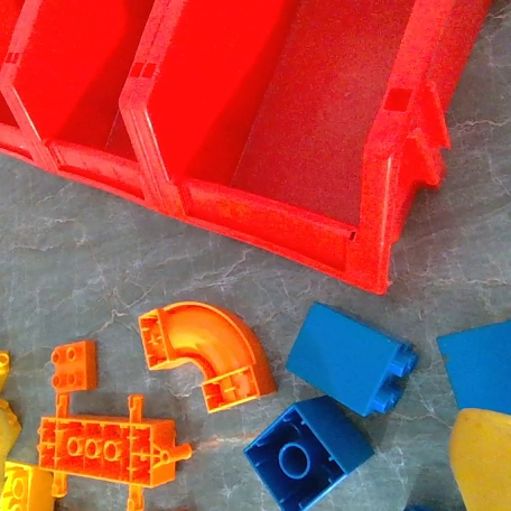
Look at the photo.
What is the fingertip distance to the hollow-side-up blue brick @ x=306, y=454?
roughly 0.088m
What is the fingertip distance to the orange arch @ x=208, y=353?
roughly 0.140m
What is the fingertip distance to the orange plate @ x=104, y=449?
roughly 0.185m
